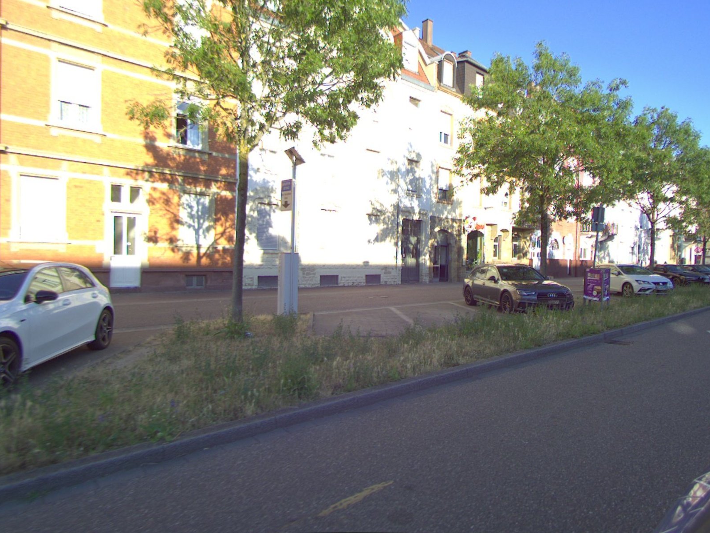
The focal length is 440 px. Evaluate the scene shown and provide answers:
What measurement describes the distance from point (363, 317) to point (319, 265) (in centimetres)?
921

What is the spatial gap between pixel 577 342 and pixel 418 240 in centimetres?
1735

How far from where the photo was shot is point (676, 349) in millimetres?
7869

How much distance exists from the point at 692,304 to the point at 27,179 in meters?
21.5

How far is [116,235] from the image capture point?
1528 centimetres

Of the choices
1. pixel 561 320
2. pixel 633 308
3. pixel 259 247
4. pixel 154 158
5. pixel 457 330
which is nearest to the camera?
pixel 457 330

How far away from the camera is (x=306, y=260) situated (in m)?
19.9

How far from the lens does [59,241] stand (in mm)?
13905

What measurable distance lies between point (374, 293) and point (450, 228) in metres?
11.0

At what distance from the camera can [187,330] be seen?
26.6ft

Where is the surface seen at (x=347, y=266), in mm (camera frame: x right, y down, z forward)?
(-370, -11, 21454)

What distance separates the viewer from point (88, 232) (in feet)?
47.5

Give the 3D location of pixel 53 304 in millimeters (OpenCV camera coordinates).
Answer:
(-3937, 482, 5742)

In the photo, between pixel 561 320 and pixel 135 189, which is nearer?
pixel 561 320

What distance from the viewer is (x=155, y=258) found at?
15864 mm

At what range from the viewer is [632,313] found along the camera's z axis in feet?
37.3

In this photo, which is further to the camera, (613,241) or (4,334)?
(613,241)

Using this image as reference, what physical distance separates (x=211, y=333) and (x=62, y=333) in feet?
7.71

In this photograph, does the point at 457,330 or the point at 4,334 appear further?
the point at 457,330

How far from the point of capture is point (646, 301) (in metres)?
14.7

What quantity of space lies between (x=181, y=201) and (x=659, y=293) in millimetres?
17964

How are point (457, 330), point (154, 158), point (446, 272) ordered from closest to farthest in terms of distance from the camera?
point (457, 330)
point (154, 158)
point (446, 272)

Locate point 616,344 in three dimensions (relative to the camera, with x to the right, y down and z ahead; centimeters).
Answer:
(503, 144, 850)
